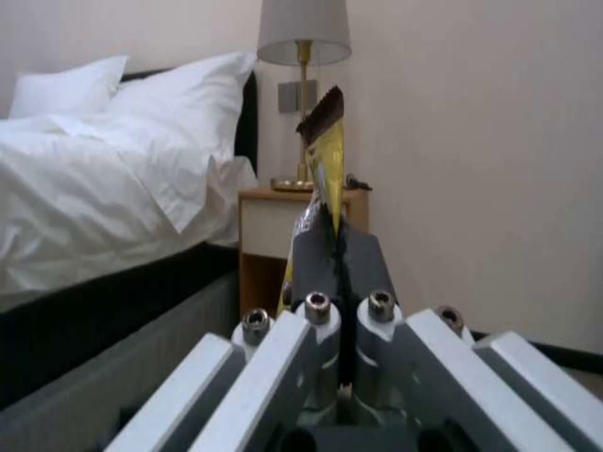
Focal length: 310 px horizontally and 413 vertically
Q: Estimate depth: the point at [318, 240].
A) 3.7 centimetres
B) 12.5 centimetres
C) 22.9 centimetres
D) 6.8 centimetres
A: B
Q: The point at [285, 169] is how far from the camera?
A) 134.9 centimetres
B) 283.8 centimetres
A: A
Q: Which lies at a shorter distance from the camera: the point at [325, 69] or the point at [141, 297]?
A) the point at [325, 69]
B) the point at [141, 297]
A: B
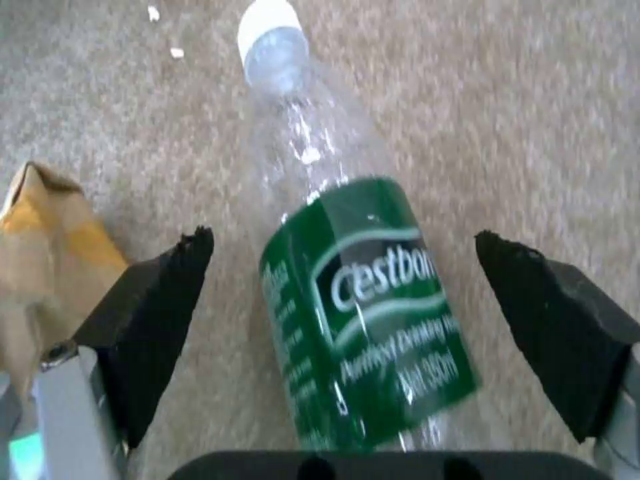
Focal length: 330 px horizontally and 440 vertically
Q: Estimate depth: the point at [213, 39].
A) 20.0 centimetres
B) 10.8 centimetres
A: A
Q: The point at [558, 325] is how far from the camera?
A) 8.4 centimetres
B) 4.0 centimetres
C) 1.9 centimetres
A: A
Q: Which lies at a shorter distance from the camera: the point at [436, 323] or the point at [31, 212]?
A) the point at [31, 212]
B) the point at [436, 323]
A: B
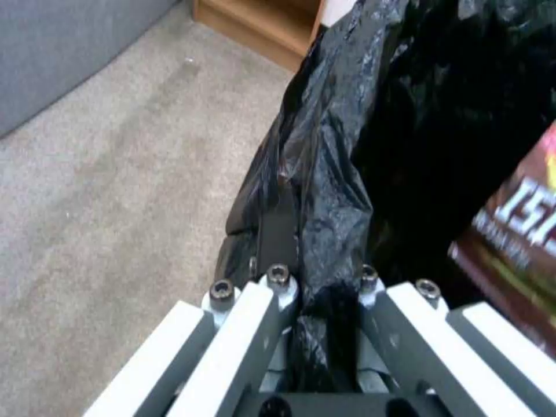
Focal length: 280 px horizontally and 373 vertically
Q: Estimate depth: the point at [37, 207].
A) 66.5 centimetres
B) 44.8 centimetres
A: B
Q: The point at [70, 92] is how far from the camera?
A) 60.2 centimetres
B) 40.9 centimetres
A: A
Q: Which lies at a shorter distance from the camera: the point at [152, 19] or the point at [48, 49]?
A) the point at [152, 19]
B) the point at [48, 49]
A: B
